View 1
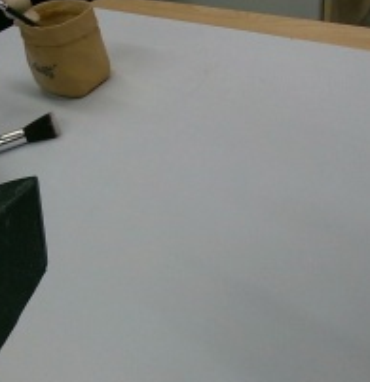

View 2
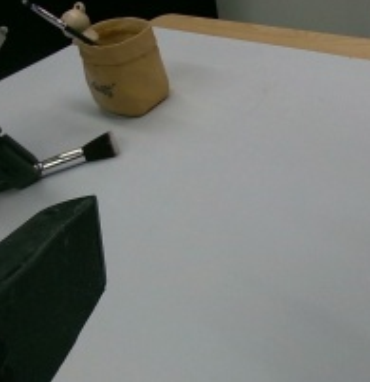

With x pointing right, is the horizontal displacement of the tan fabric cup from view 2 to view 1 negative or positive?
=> negative
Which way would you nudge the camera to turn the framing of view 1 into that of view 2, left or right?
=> left
